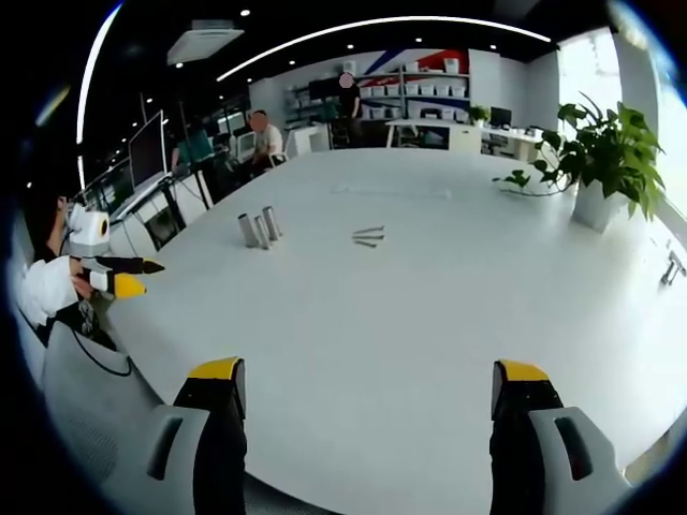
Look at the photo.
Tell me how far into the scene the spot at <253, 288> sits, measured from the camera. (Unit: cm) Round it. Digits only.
31

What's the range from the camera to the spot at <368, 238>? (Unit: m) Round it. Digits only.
0.38

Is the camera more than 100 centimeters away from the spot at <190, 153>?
yes

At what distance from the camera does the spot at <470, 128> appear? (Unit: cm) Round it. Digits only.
220

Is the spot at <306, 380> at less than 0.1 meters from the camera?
no

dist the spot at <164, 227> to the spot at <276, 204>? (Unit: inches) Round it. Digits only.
85

